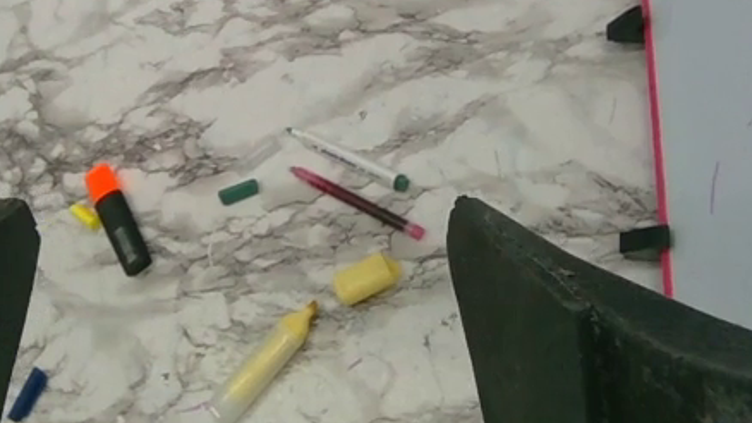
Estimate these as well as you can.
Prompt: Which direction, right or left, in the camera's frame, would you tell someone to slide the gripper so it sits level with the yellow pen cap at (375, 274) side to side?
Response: right

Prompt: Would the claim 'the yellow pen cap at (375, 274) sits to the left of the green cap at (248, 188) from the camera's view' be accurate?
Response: no

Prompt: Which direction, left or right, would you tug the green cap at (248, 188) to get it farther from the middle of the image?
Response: left

